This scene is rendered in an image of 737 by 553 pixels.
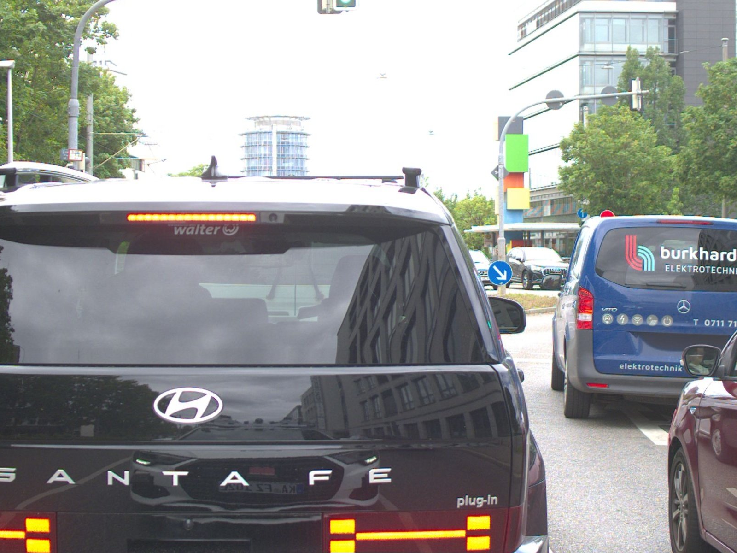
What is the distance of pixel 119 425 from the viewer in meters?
3.73

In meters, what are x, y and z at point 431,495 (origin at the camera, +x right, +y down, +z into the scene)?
(0.15, 0.52, 3.78)

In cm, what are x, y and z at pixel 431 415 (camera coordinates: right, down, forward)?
(15, 33, 378)

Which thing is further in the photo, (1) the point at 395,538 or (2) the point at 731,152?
(2) the point at 731,152

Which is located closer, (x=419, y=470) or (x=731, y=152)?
(x=419, y=470)

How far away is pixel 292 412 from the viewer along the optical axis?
12.2 feet

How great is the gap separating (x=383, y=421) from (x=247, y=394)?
1.09 feet

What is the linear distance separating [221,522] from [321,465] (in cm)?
29

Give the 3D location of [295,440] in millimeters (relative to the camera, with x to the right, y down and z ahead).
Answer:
(-172, 386, 3744)

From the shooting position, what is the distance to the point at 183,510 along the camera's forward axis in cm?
376

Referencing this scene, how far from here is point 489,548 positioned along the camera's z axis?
154 inches

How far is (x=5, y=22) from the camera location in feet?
147

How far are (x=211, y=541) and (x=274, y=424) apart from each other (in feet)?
1.04

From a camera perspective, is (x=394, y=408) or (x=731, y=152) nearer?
(x=394, y=408)

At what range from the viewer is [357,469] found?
147 inches

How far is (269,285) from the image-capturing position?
3.77m

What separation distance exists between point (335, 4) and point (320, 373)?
23706 mm

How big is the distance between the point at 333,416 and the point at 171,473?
405 mm

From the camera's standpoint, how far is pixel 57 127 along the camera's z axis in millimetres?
59157

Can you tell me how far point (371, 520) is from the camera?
3740mm

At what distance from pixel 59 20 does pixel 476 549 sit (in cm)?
4527
